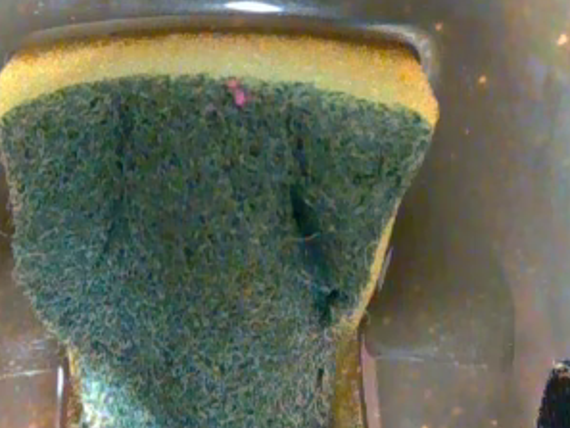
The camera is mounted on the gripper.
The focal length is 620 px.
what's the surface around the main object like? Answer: it's a shiny, brownish-grey surface with small orange-ish specks on it.
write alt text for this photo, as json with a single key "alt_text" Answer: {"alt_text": "close-up of a yellow sponge with a dark green scouring side and a small pink spot near its top edge"}
How far is it from the point at 350,123 over to the green-and-yellow sponge at 204,261? Answer in centimetres. Answer: Roughly 3 cm in a straight line.
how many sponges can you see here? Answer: just one
